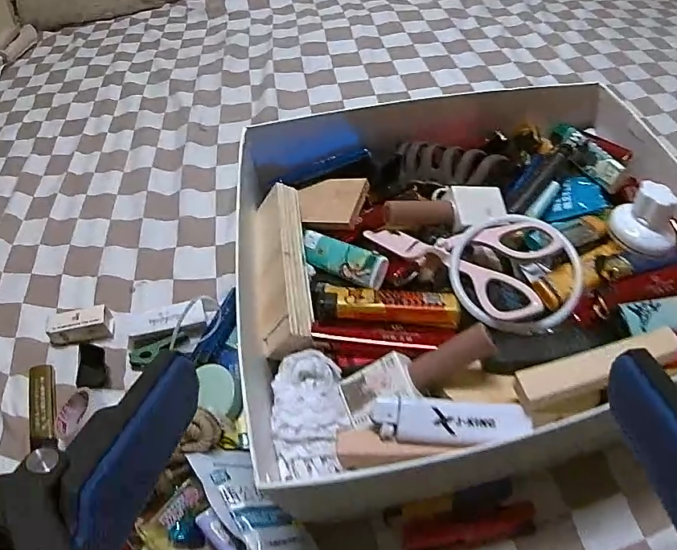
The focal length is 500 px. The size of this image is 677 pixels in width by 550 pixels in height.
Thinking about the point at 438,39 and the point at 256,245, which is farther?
the point at 438,39

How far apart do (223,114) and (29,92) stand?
1.229 ft

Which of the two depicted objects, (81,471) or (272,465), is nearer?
(81,471)

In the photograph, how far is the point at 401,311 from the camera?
0.896 feet

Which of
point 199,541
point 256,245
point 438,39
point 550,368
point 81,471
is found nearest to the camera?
point 81,471

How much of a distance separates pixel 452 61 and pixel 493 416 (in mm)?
516

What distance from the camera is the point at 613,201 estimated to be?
33.2 cm

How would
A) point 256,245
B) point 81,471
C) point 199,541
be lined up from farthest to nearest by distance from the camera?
point 256,245, point 199,541, point 81,471

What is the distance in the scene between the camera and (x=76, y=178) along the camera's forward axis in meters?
0.51

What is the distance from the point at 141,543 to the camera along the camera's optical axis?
0.27 meters

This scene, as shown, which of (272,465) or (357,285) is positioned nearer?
(272,465)

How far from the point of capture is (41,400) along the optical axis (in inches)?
12.93

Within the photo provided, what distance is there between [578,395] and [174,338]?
11.18 inches

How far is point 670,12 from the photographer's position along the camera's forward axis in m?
0.67

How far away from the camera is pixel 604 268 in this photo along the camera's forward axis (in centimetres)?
27.2

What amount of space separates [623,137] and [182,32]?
703mm

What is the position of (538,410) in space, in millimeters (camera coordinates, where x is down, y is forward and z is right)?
(68, 220, 95)

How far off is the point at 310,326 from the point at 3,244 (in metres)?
0.39

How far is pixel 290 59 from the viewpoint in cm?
62.7

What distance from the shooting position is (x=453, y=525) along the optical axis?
0.27m

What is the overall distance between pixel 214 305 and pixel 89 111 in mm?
394

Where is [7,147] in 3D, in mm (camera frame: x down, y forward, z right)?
(-155, 554, -463)

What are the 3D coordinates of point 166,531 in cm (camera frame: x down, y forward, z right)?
(16.0, 26.4, -10.9)
